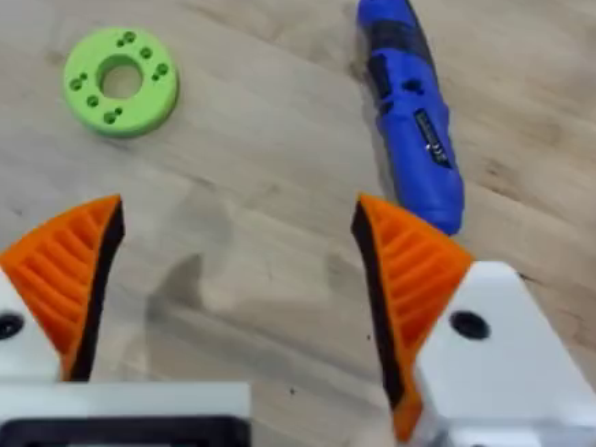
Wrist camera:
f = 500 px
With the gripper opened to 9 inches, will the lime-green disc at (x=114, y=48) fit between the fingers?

yes

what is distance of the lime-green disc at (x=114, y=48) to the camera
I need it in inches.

15.6 inches, roughly.

